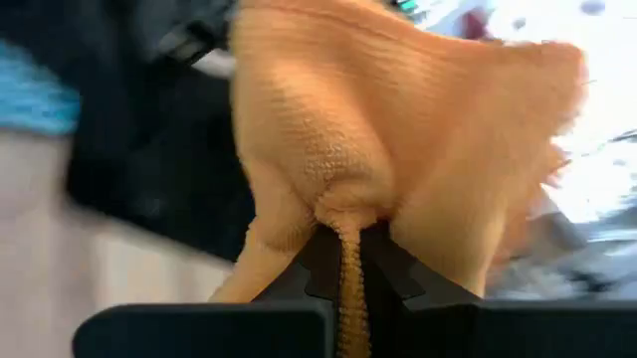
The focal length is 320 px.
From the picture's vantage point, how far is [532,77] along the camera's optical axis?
8.6 cm

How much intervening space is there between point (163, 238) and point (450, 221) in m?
0.333

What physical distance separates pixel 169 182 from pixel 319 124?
0.337m

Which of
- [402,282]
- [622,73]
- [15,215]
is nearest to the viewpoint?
[402,282]

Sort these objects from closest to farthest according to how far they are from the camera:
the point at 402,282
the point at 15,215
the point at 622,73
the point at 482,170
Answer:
the point at 402,282, the point at 482,170, the point at 15,215, the point at 622,73

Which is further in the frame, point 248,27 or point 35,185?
point 35,185

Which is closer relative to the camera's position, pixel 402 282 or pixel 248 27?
pixel 402 282

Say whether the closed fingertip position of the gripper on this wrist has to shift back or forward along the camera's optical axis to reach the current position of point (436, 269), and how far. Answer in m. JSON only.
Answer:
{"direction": "back", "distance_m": 0.020}

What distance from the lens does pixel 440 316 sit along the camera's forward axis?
1.74 inches

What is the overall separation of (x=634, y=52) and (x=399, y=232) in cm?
402.0

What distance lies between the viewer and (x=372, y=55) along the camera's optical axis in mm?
93

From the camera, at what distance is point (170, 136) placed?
406 mm

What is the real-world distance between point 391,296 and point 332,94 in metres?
0.058

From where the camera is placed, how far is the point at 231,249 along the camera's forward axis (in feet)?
1.321

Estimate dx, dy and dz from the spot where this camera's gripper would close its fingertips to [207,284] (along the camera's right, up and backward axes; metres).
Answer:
(-0.133, -0.098, -0.248)

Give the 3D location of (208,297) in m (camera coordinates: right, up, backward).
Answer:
(-0.119, -0.128, -0.348)

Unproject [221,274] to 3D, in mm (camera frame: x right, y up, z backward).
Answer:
(-114, -112, -378)

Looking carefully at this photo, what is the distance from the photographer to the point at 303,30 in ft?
0.312

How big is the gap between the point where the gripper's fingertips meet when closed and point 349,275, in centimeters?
2.6

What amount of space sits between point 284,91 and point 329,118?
0.050ft

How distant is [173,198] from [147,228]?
4.8 cm

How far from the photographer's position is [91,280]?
0.887 ft

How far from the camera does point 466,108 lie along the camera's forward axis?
0.089 m

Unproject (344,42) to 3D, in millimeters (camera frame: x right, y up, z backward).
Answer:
(8, 41, -94)

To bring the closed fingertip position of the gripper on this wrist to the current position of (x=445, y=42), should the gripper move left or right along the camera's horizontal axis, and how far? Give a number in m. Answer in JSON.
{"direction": "right", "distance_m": 0.026}

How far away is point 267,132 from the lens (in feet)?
0.308

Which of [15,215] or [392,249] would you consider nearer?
[392,249]
